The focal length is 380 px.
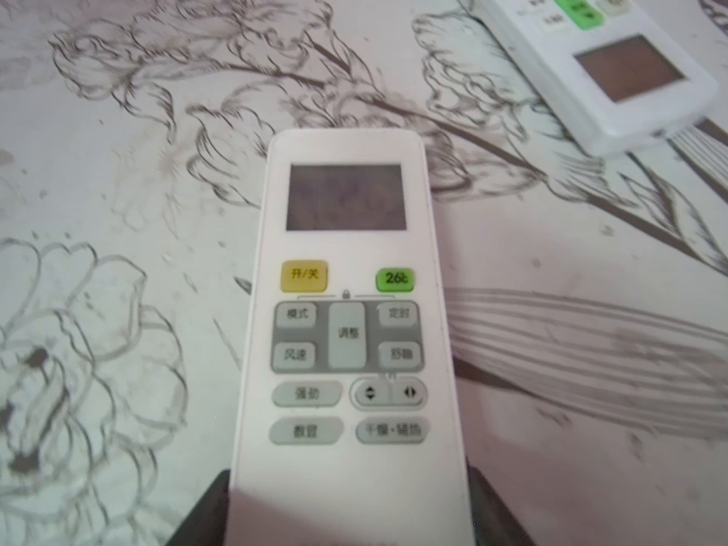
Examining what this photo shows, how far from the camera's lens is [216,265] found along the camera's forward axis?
0.426ft

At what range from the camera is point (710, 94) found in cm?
14.8

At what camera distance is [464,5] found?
190 millimetres

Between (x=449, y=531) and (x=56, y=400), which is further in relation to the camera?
(x=56, y=400)

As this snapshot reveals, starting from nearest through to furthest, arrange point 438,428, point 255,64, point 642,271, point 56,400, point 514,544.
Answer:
point 514,544, point 438,428, point 56,400, point 642,271, point 255,64

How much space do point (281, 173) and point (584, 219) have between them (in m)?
0.11

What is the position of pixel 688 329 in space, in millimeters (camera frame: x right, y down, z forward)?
(105, 17, 127)

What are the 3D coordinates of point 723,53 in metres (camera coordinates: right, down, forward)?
(0.165, -0.095, 0.183)

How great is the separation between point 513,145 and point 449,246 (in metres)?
0.05

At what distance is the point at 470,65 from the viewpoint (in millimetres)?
175

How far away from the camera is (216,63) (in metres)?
0.17

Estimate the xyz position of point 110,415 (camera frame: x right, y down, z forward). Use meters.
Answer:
(-0.076, 0.040, 0.109)

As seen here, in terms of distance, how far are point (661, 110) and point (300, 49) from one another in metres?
0.15

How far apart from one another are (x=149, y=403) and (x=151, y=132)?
4.09 inches

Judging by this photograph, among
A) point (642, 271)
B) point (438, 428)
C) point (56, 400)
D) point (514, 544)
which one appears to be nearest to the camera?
point (514, 544)

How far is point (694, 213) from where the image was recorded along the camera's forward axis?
0.15 meters

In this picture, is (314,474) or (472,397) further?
(472,397)

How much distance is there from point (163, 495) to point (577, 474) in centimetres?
11.5

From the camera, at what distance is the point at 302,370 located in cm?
9.4

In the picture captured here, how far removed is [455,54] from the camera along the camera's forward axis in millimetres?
178

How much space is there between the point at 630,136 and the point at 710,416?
0.298ft

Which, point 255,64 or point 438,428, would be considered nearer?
point 438,428

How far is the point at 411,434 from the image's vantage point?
89 millimetres
